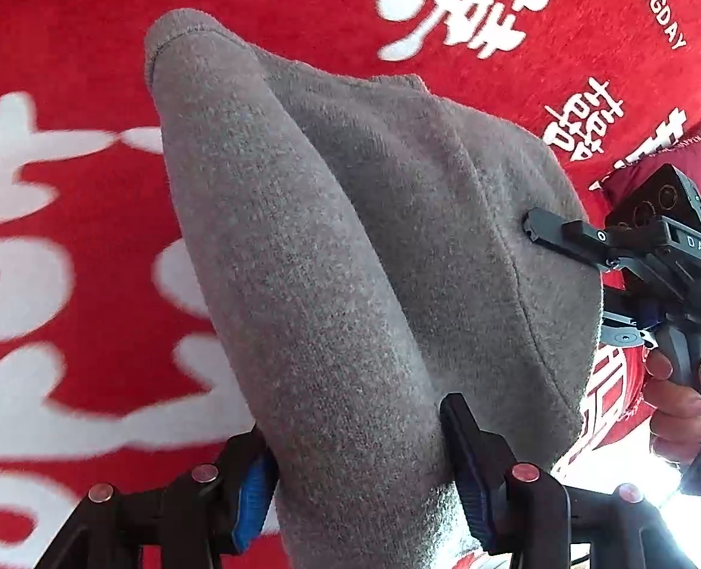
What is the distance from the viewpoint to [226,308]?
3.88 inches

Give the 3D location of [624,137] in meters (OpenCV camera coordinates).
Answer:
(0.515, -0.288, 0.510)

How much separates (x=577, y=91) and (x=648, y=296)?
37.1 cm

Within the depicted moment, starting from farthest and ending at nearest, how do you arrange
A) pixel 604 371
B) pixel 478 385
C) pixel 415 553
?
pixel 604 371 > pixel 478 385 > pixel 415 553

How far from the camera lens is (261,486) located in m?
0.083

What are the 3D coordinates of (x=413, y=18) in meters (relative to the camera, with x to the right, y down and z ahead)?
(0.050, -0.223, 0.243)

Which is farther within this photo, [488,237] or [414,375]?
[488,237]

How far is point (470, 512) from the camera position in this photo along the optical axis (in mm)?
76

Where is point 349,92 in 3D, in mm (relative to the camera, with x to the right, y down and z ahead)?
(-1, -86, 148)

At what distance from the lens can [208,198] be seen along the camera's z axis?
0.099 m

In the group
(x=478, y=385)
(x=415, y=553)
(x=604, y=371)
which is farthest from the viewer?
(x=604, y=371)

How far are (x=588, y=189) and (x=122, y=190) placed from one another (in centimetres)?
81.0

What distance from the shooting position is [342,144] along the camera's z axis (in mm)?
140

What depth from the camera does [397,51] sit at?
0.270 metres

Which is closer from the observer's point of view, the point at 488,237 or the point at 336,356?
the point at 336,356

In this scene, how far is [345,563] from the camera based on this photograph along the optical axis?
8.5cm

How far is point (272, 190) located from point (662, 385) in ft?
0.750

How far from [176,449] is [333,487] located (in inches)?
5.03

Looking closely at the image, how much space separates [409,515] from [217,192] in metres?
0.109

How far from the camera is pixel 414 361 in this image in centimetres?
11.1

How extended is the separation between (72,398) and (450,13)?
39.0cm

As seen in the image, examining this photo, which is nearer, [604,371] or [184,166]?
[184,166]

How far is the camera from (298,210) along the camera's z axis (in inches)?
4.04
